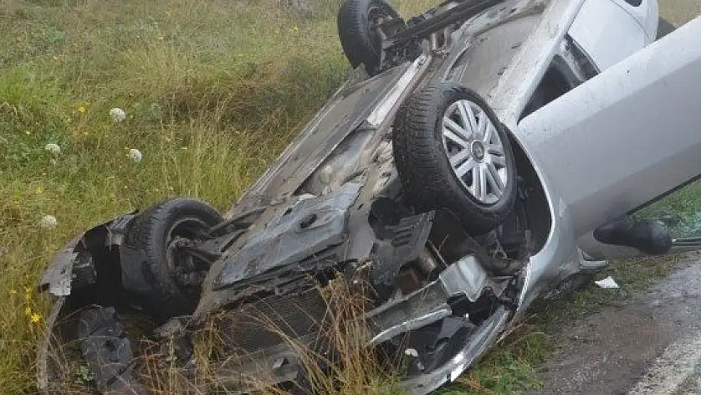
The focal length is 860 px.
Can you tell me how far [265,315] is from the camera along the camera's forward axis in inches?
153

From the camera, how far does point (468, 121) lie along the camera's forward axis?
4.05 metres

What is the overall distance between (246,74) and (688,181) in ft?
13.2

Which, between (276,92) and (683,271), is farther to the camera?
(276,92)

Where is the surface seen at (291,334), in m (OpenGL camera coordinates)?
(-0.26, -0.61, -3.86)

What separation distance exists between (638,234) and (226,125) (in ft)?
11.8

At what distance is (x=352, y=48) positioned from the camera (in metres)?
6.45

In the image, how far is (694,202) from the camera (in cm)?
630

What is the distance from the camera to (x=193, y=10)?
8983 mm

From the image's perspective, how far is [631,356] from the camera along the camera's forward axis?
12.9 ft

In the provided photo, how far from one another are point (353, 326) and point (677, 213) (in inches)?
134

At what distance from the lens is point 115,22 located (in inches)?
326

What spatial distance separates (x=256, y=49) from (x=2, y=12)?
7.32ft

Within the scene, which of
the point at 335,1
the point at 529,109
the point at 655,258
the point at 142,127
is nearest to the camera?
the point at 529,109

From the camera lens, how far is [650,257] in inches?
206

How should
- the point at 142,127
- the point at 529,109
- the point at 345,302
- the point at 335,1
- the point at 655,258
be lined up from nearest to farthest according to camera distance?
the point at 345,302 < the point at 529,109 < the point at 655,258 < the point at 142,127 < the point at 335,1

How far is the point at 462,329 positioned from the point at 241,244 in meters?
1.22

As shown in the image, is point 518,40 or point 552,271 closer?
point 552,271

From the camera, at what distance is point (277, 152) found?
673cm

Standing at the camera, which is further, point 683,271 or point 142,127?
point 142,127

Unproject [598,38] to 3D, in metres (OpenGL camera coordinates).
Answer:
(1.48, 0.95, -5.12)

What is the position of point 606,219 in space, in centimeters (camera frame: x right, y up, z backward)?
(128, -11, -429)

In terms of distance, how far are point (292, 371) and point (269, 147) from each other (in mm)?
3437
